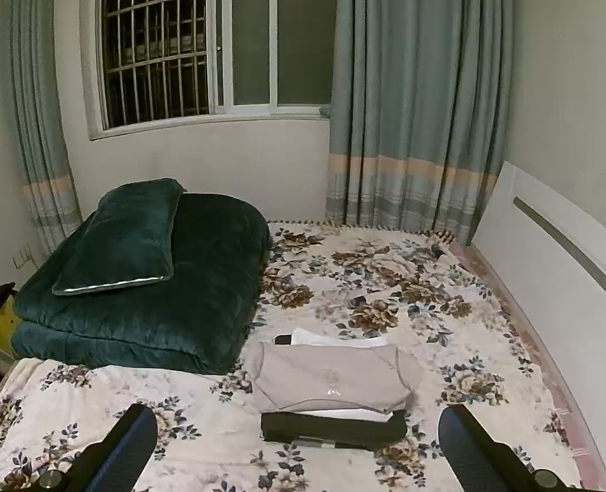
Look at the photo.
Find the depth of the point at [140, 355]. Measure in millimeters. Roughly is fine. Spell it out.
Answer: eight hundred forty-nine millimetres
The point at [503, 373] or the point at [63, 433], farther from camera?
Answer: the point at [503, 373]
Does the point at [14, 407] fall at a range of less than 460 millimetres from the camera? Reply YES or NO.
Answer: NO
